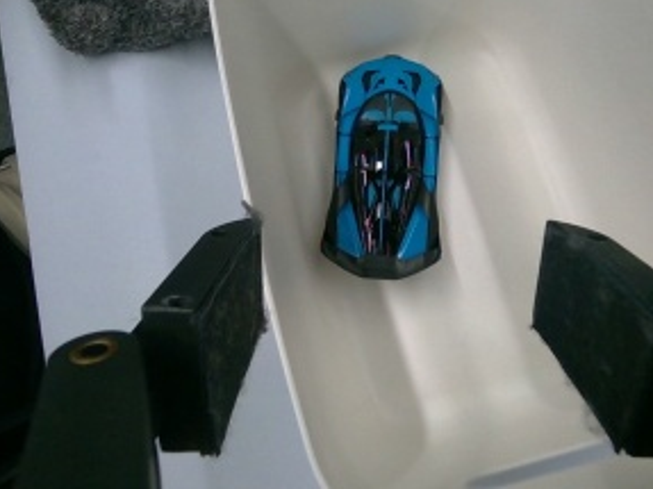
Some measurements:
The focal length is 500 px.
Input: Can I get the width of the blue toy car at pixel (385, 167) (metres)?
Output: Maybe 0.062m.
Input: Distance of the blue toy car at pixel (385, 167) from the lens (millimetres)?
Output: Roughly 295mm from the viewpoint.
